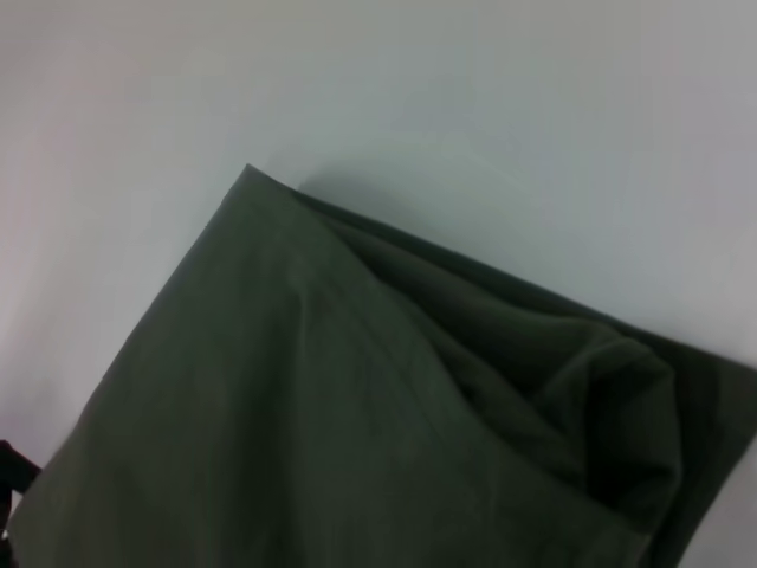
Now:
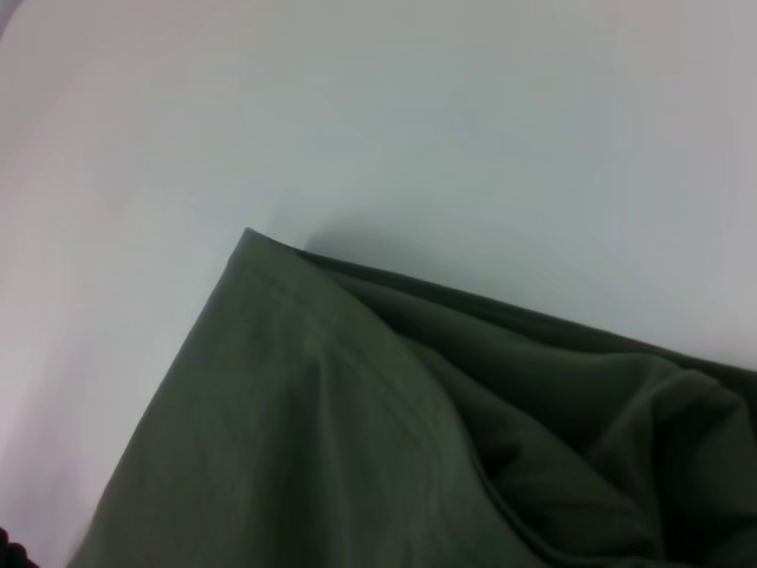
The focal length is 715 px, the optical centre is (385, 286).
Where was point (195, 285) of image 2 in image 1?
[184, 235]
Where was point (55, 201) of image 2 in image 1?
[47, 144]
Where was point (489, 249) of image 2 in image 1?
[461, 219]
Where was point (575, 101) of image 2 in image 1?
[550, 87]
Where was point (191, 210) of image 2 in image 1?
[182, 162]
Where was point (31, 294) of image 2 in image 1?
[21, 233]
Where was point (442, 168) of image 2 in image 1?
[425, 141]
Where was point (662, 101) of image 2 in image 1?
[628, 94]
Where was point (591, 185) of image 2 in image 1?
[558, 167]
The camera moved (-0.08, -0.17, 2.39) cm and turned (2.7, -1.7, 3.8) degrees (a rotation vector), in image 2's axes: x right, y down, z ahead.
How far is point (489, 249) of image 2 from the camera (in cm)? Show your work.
Same point in image 1: (461, 219)
Lens distortion: small
With the camera's turn undone = (461, 219) rotated by (-2.7, 1.7, -3.8) degrees = (479, 247)
Disparity in x = 479 - 489 = -10 px
Pixels from centre = 479 - 385 = 94 px
Depth = (focal length * move right - pixels from centre * move ahead) / disparity = (715 * (-0.08) - 94 * 2.39) / (-10) = (-57.2 - 224.66) / (-10) = -281.86 / (-10) = 28.2 cm
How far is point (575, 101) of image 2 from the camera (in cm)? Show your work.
Same point in image 1: (550, 87)
Lens distortion: small
With the camera's turn undone = (550, 87) rotated by (-2.7, 1.7, -3.8) degrees = (558, 110)
Disparity in x = 558 - 575 = -17 px
Pixels from centre = 558 - 385 = 173 px
Depth = (focal length * move right - pixels from centre * move ahead) / disparity = (715 * (-0.08) - 173 * 2.39) / (-17) = (-57.2 - 413.47) / (-17) = -470.67 / (-17) = 27.7 cm
